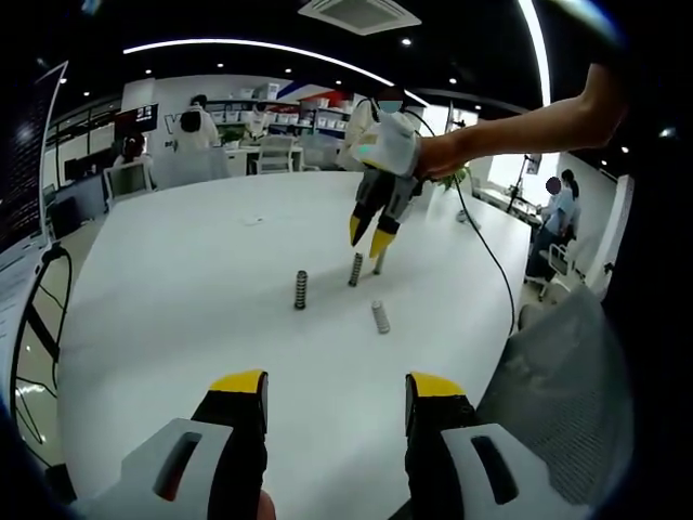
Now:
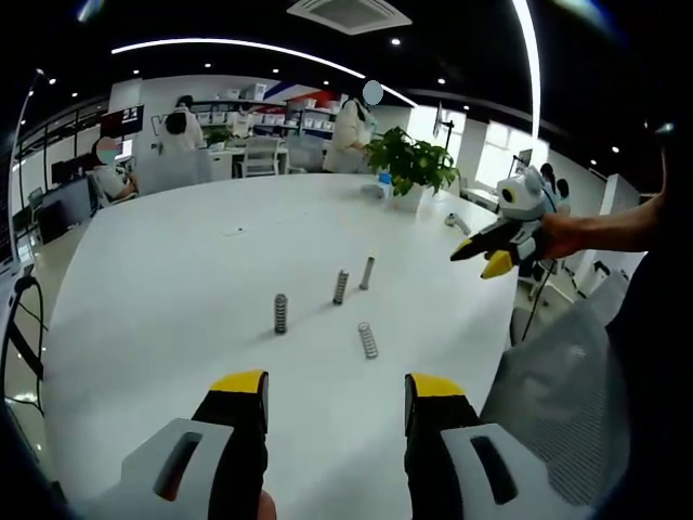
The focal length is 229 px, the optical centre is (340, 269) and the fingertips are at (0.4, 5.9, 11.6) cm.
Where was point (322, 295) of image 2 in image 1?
[337, 277]
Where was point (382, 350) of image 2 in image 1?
[394, 325]
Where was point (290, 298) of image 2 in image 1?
[310, 276]
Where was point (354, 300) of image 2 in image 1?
[368, 283]
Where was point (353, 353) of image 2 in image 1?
[366, 330]
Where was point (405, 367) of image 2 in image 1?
[414, 348]
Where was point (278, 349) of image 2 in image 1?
[296, 325]
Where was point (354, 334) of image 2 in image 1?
[368, 312]
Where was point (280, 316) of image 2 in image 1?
[301, 292]
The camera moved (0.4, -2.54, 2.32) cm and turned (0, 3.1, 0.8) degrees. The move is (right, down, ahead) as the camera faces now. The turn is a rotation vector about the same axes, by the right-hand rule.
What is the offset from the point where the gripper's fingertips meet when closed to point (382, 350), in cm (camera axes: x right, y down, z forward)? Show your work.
In image 1: (394, 325)
Lens distortion: too large to triangulate
Estimated depth ≈ 28.5 cm
Right of the camera ≈ 5.5 cm
Down from the camera ≈ 10.6 cm
Offset = (right, down, depth) - fingertips = (5.5, 10.6, 28.5) - (0.4, 5.9, 11.6) = (5.1, 4.7, 16.9) cm
Would closing now pinch that exact spot? no
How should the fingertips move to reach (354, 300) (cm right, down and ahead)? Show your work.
In image 1: (368, 283)
Lens distortion: small
With the camera's turn undone = (368, 283) rotated by (0, -3.1, -0.8) degrees = (356, 283)
Parallax in y = 283 - 300 = -17 px
Pixels from centre = 283 - 269 = 14 px
Depth = (focal length × move down - pixels from centre × move ahead) / parallax = (229 × (-2.54) - 14 × 2.32) / (-17) = (-581.66 - 32.48) / (-17) = -614.14 / (-17) = 36.1 cm
Right of the camera = (x - centre x) × depth / focal length = (354 - 340) × 36.1 / 229 = 2.2 cm
Down from the camera = (y - centre y) × depth / focal length = (300 - 269) × 36.1 / 229 = 4.9 cm
Offset = (right, down, depth) - fingertips = (2.2, 4.9, 36.1) - (0.4, 5.9, 11.6) = (1.8, -1.0, 24.5) cm
Would closing now pinch that exact spot? no
